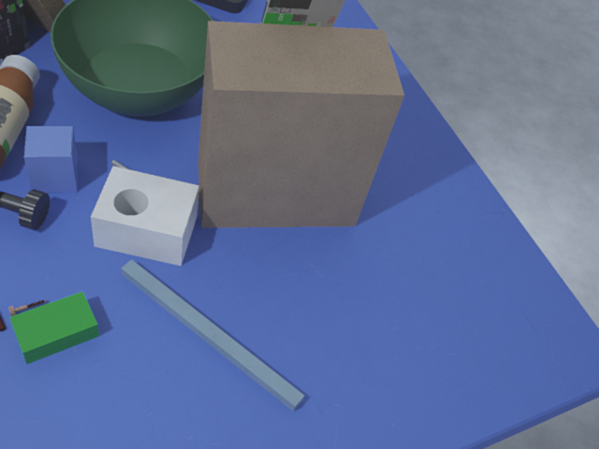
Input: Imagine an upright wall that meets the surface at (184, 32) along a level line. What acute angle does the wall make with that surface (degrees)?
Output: 29
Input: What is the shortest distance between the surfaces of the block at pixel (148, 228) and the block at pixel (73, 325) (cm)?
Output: 4.8
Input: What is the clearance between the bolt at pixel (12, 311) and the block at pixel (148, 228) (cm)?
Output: 5.5
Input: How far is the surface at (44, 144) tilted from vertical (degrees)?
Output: 90
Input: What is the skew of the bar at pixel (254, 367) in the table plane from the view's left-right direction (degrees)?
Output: 37
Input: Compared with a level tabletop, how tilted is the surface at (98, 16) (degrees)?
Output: 67
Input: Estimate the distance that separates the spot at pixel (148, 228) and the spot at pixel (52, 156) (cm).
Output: 9.1
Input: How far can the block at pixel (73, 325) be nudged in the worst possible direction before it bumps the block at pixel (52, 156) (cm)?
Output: 10.0
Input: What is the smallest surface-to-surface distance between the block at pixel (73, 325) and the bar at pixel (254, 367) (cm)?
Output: 3.4
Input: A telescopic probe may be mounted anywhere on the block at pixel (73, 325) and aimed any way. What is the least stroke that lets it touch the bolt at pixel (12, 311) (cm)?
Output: 0.8
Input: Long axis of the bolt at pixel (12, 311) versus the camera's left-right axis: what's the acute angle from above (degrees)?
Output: 28
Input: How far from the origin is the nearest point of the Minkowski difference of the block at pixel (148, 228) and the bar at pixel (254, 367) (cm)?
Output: 0.9
